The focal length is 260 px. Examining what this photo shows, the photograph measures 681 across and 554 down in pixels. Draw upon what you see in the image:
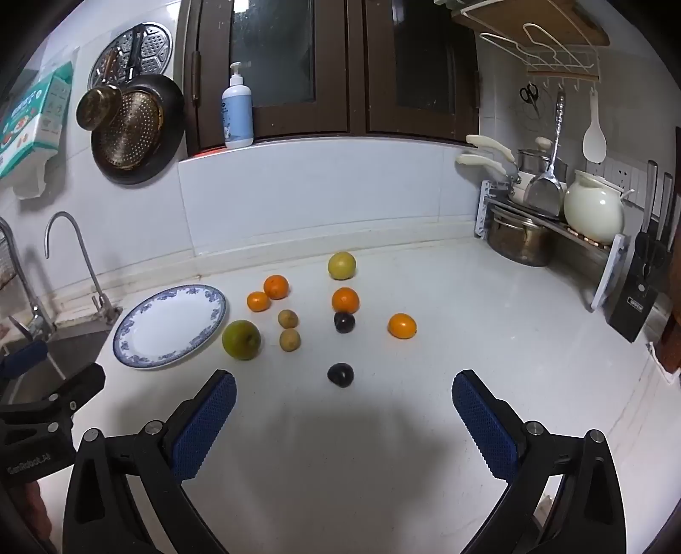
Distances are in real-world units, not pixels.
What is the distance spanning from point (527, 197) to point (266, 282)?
0.586 meters

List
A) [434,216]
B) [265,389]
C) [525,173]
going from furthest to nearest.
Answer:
[434,216], [525,173], [265,389]

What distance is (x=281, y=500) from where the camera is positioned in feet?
0.545

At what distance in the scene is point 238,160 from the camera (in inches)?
16.79

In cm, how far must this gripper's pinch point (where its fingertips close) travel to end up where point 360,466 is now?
13.7

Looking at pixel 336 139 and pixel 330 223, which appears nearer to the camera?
pixel 336 139

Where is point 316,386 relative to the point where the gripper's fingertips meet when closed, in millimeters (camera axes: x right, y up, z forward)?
(-32, -67, 149)

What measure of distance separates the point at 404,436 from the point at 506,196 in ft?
2.099

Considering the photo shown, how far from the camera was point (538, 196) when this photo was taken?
44.1cm

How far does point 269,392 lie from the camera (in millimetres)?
269

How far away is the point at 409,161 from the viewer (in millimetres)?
527

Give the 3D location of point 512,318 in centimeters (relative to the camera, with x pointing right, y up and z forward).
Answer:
(27.3, -4.2, 36.3)

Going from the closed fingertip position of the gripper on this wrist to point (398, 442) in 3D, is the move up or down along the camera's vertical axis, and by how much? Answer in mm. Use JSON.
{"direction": "down", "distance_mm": 105}

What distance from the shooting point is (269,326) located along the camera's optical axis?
1.200ft

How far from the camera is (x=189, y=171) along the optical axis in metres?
0.402

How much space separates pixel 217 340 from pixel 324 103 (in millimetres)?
518

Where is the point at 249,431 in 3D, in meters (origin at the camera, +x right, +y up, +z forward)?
(-0.096, -0.139, 0.224)

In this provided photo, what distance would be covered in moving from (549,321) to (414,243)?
0.369 m

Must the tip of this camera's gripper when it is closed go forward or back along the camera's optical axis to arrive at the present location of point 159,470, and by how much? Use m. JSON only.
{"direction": "back", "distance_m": 0.086}

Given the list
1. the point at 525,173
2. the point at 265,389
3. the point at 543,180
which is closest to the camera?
the point at 265,389

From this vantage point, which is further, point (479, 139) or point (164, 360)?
point (479, 139)

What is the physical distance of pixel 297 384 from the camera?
0.280m

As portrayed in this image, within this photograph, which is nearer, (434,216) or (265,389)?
(265,389)

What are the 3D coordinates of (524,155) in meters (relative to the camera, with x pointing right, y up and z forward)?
(0.434, 0.332, 0.460)

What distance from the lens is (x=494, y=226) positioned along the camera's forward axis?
0.571 metres

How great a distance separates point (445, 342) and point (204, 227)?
488 millimetres

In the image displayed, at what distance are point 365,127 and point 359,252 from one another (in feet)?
0.979
